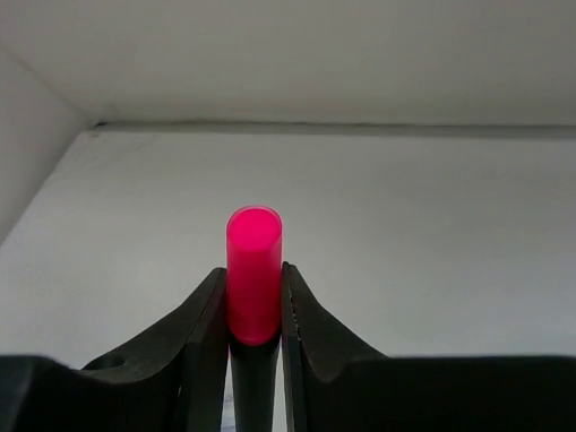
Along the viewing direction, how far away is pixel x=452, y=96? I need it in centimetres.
44.2cm
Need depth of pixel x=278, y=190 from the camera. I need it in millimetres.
509mm
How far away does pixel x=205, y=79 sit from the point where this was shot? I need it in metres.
0.577m
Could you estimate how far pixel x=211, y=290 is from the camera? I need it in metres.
0.117m
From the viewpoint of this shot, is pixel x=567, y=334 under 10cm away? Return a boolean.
false
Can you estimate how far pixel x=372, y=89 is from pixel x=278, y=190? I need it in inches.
5.8in
